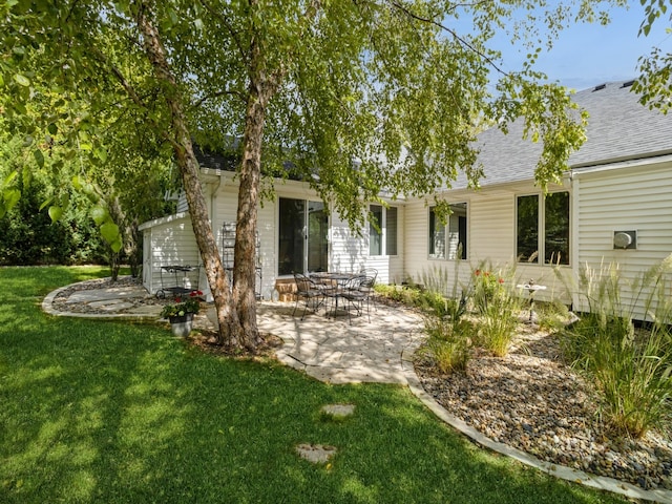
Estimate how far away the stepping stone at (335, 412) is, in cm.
342.6
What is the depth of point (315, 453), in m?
2.80
